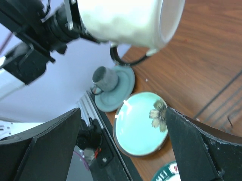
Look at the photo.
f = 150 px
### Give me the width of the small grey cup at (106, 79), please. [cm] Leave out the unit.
10.6

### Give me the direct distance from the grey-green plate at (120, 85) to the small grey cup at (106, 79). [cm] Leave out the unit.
7.2

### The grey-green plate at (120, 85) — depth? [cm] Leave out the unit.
63.0

